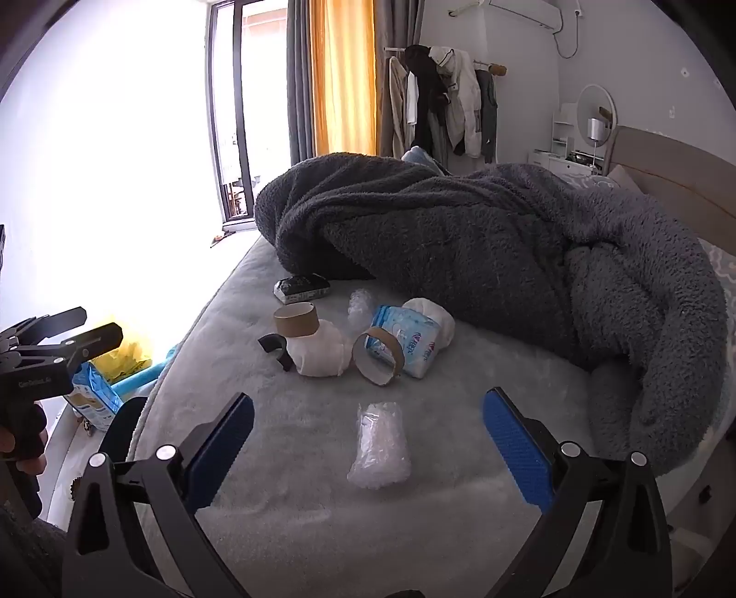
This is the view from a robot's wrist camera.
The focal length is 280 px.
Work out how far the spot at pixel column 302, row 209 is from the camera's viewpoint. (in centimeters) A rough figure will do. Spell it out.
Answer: thirty-eight centimetres
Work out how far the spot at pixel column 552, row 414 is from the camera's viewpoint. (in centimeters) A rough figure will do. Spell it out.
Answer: twenty-two centimetres
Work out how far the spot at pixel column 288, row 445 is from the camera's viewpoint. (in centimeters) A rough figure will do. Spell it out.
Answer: twenty centimetres
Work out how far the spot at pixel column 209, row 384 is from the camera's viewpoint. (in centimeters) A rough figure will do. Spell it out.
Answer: twenty-five centimetres
